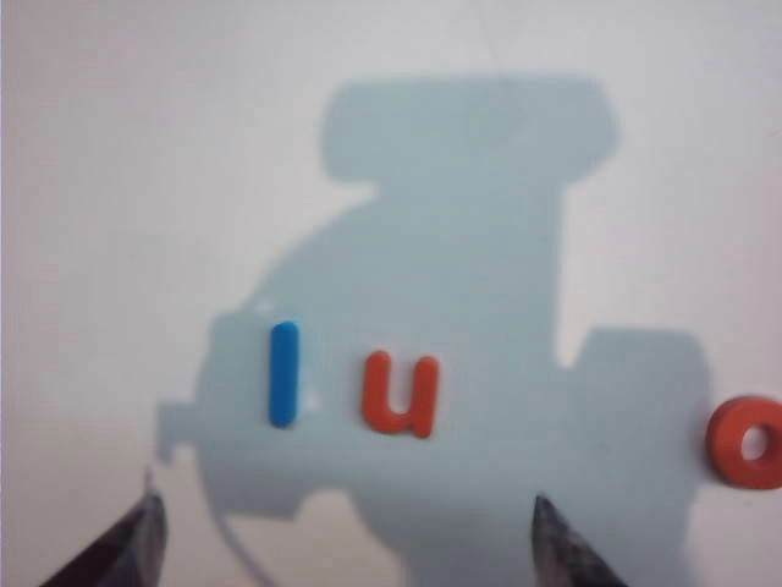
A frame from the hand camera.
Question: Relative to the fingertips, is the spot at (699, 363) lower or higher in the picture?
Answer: higher

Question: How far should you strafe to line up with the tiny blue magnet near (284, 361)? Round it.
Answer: left: 3 cm

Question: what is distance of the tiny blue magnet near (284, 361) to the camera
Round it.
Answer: 17 cm

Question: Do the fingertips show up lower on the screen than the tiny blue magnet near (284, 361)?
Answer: yes

